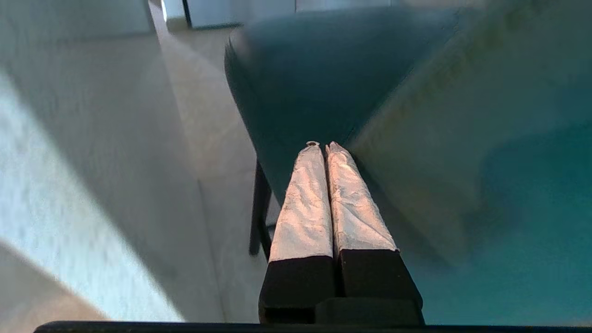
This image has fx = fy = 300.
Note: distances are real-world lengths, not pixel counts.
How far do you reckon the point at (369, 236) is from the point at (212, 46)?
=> ~175.2cm.
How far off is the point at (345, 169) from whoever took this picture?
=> ~11.2cm.
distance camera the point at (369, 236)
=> ~8.5cm.
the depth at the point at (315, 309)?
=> ~6.5cm.
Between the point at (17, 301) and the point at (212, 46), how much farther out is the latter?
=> ~93.8cm.
